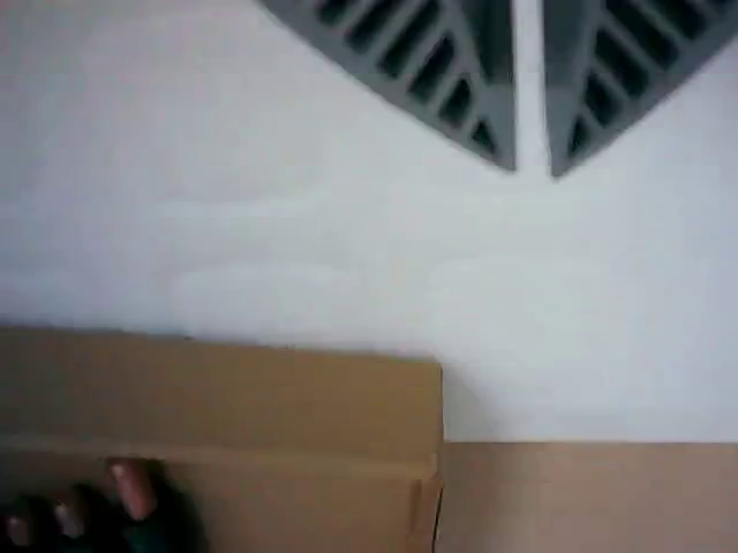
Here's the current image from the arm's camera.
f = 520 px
Operator: Distance of the spot at pixel 307,258 relative to the spot at pixel 341,257, in cm?
Robot: 1.4 centimeters
Operator: Where along the depth axis is the spot at pixel 518,495, counting from the camera?
A: 21.5 centimeters
B: 5.5 centimeters
C: 10.9 centimeters
D: 2.8 centimeters
Robot: A: 21.5 centimeters
Operator: Give me the direct distance from the spot at pixel 608,484 to the spot at pixel 610,423.
A: 2.6 centimeters
B: 1.2 centimeters
Robot: A: 2.6 centimeters
Operator: Camera-to-spot at pixel 610,423 range?
A: 48.3 centimeters
B: 22.5 centimeters
Robot: B: 22.5 centimeters
Operator: Distance from the spot at pixel 518,495 to the spot at pixel 189,257?
A: 51.7 centimeters
B: 35.5 centimeters
C: 16.7 centimeters
D: 24.3 centimeters
Robot: C: 16.7 centimeters
Operator: Depth estimate for the spot at pixel 307,258, please.
A: 40.1 centimeters
B: 21.2 centimeters
C: 11.3 centimeters
Robot: B: 21.2 centimeters
Operator: Quick one: depth of the spot at pixel 341,257?
A: 40.4 centimeters
B: 11.0 centimeters
C: 21.1 centimeters
Robot: C: 21.1 centimeters
